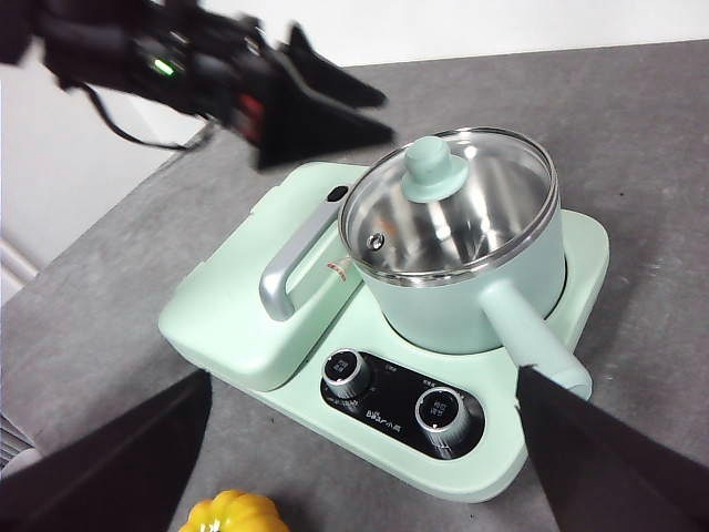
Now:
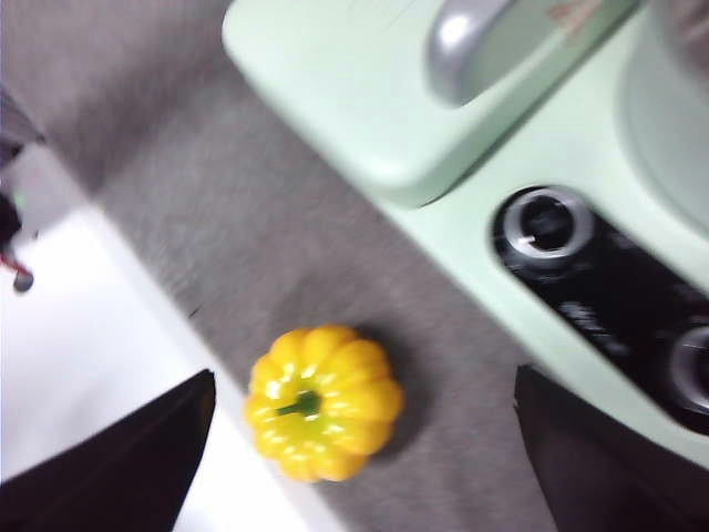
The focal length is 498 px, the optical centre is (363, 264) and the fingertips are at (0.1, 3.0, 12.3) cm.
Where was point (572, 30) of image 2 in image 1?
[342, 272]
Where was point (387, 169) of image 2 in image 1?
[250, 363]
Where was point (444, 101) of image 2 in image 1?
[278, 318]
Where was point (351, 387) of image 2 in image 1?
[242, 519]
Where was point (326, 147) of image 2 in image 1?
[216, 363]
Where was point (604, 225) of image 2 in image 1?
[380, 360]
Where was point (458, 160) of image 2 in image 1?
[293, 349]
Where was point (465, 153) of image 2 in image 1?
[297, 345]
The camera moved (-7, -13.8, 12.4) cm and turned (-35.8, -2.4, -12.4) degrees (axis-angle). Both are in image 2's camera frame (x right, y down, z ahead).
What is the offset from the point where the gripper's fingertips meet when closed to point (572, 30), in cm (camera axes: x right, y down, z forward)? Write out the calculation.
Same point in image 1: (342, 272)
Lens distortion: small
Corrected for the turn = (342, 272) rotated by (35.8, 2.4, 12.4) degrees = (399, -84)
Shift in x = 399 - 572 = -173 px
Pixels from centre = 399 - 363 = 36 px
Depth = (focal length · move right - pixels from centre · move ahead) / shift = (498 · (-7) - 36 · 12.4) / (-173) = (-3486 - 446.4) / (-173) = -3932.4 / (-173) = 22.7 cm
Right of the camera = (x - centre x) · depth / focal length = (572 - 363) · 22.7 / 498 = 9.5 cm
Down from the camera = (y - centre y) · depth / focal length = (30 - 264) · 22.7 / 498 = -10.7 cm
Offset = (right, down, depth) - fingertips = (9.5, -10.7, 22.7) - (0.1, 3.0, 12.3) = (9.4, -13.7, 10.4) cm
Between the fingers? no
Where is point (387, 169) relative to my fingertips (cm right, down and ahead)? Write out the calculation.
Same point in image 1: (250, 363)
Lens distortion: small
Corrected for the turn = (250, 363) rotated by (35.8, 2.4, 12.4) degrees = (279, 11)
Shift in y = 11 - 169 = -158 px
Pixels from centre = 11 - 264 = -253 px
Depth = (focal length · move down - pixels from centre · move ahead) / shift = (498 · (-13.8) - (-253) · 12.4) / (-158) = (-6872.4 - (-3137.2)) / (-158) = -3735.2 / (-158) = 23.6 cm
Right of the camera = (x - centre x) · depth / focal length = (387 - 363) · 23.6 / 498 = 1.1 cm
Down from the camera = (y - centre y) · depth / focal length = (169 - 264) · 23.6 / 498 = -4.5 cm
Offset = (right, down, depth) - fingertips = (1.1, -4.5, 23.6) - (0.1, 3.0, 12.3) = (1.0, -7.5, 11.3) cm
Between the fingers? no
